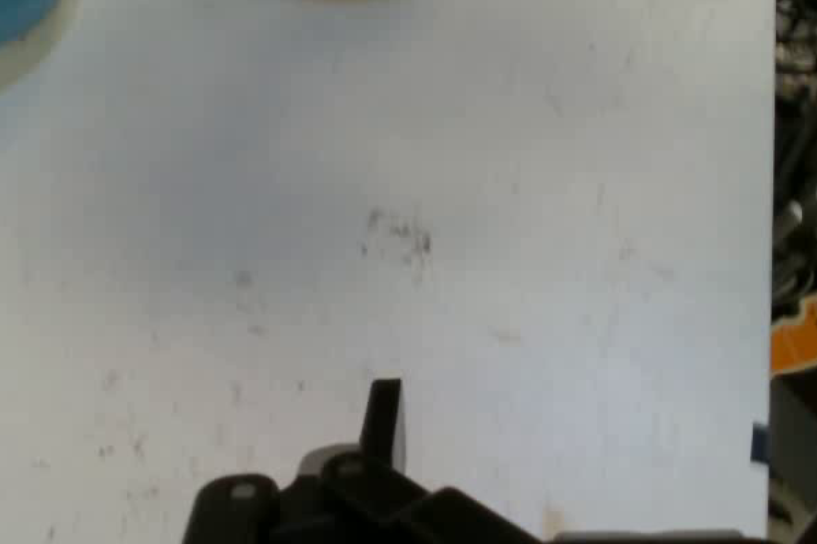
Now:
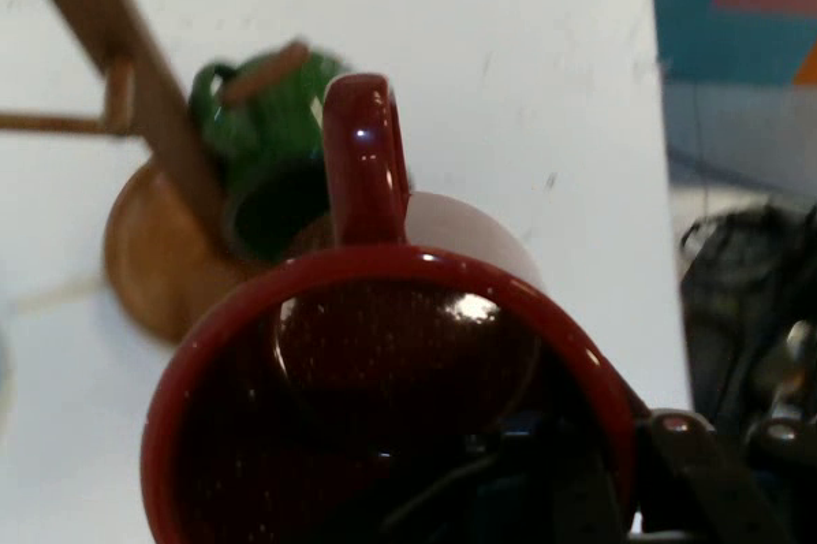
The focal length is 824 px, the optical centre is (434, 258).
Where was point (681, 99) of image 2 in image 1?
out of view
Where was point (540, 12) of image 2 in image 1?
out of view
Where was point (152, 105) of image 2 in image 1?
out of view
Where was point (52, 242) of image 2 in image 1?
out of view
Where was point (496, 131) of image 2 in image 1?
out of view
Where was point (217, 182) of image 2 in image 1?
out of view
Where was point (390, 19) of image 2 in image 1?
out of view
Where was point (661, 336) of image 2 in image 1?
out of view
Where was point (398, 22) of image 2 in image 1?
out of view
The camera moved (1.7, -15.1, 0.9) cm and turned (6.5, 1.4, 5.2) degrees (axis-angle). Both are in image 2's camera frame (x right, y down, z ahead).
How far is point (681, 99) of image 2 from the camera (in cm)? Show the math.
Same point in image 1: out of view, so can't triangulate
Depth by eye ≈ 111.8 cm
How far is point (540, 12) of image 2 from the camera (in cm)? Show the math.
Same point in image 1: out of view, so can't triangulate
Depth by eye ≈ 53.7 cm
